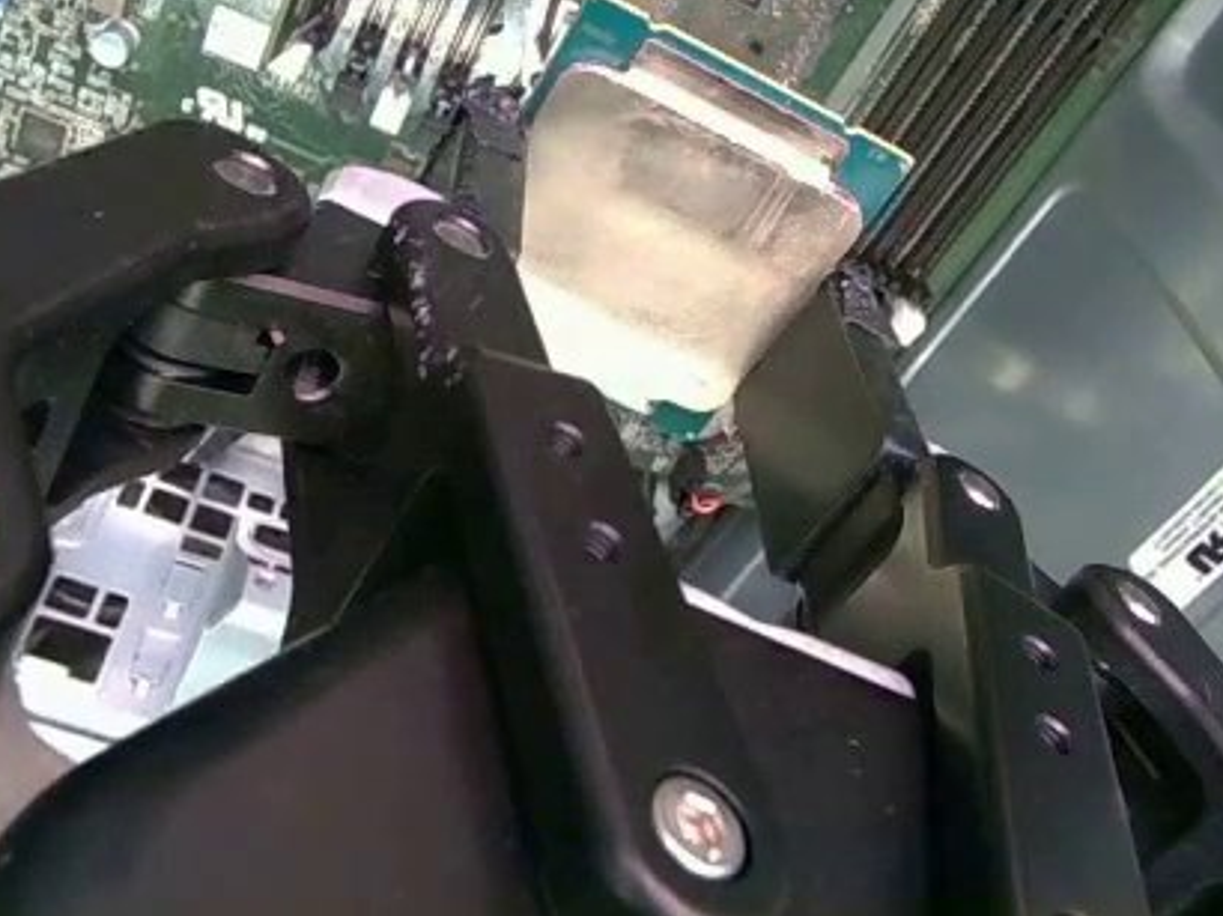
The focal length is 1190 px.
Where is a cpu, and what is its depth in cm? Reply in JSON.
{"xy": [678, 246], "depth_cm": 14.6}
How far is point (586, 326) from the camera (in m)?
0.15
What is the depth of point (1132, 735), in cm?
10.4
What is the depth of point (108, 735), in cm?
28.5
